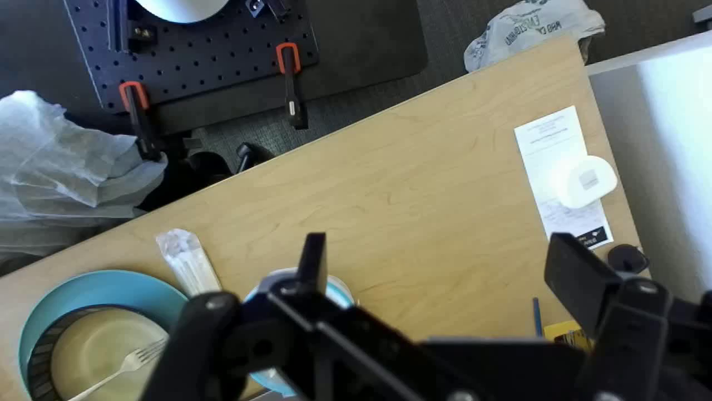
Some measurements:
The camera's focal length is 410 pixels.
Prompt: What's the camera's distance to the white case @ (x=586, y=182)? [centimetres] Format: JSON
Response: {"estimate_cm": 58.8}

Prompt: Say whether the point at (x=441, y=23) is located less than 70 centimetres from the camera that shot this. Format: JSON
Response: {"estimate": false}

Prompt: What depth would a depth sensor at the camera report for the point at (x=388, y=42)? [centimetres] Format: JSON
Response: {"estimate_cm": 58.2}

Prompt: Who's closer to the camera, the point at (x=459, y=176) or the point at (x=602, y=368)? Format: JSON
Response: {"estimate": "point at (x=602, y=368)"}

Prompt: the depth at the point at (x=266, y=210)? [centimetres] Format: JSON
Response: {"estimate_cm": 58.0}

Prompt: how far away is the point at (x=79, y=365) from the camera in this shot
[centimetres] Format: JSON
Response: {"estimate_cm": 57.4}

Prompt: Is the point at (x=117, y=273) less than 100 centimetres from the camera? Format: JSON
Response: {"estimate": true}

